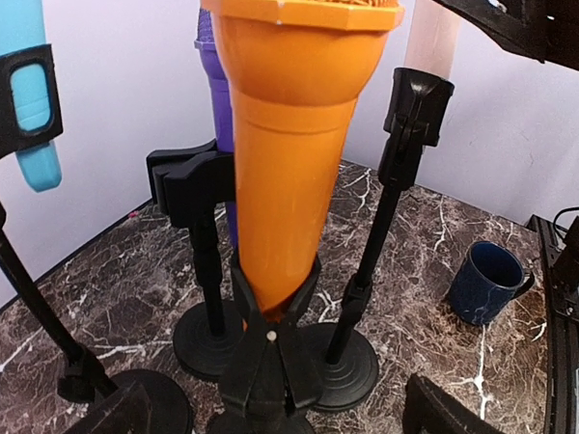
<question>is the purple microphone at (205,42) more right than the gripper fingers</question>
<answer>No.</answer>
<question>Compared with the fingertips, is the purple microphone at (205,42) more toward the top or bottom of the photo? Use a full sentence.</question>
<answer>The purple microphone at (205,42) is closer to the top edge than the fingertips.</answer>
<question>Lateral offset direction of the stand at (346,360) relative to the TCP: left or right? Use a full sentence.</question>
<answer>In the photo, the stand at (346,360) is found to the right of the gripper.</answer>
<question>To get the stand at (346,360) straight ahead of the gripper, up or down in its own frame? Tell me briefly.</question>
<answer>Move the gripper down.</answer>
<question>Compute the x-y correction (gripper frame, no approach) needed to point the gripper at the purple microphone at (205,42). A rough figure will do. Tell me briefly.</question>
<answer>It's 4 cm left and 12 cm up.</answer>
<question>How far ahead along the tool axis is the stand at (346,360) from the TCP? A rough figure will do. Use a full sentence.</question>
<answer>Counting only the direction the gripper points, the stand at (346,360) is ahead of the jaw tips by 18 cm.</answer>
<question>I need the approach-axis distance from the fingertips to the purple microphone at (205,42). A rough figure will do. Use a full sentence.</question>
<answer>The fingertips would draw even with the purple microphone at (205,42) after a forward move of 14 cm.</answer>
